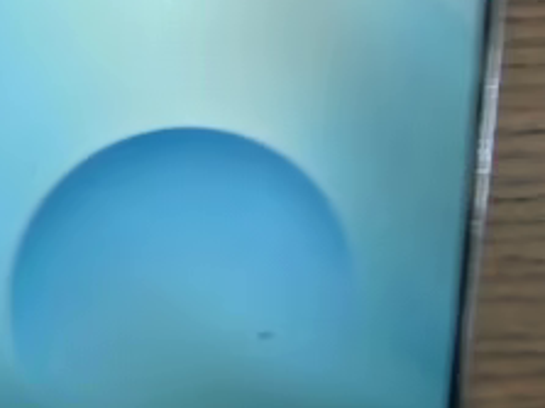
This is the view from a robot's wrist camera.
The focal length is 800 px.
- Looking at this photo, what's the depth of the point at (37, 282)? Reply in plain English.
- The camera is 0.088 meters from the point at (37, 282).
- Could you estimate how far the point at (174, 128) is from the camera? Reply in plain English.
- It's about 0.089 meters away.
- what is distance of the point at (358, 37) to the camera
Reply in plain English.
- Roughly 0.092 meters from the viewpoint.
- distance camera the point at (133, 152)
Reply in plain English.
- That's 0.088 meters.
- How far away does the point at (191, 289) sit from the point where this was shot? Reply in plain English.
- Looks like 0.092 meters.
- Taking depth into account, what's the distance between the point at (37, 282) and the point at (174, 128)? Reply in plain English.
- roughly 0.024 meters
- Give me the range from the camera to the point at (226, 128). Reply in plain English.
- 0.090 meters.
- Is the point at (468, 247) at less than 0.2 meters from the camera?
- Yes
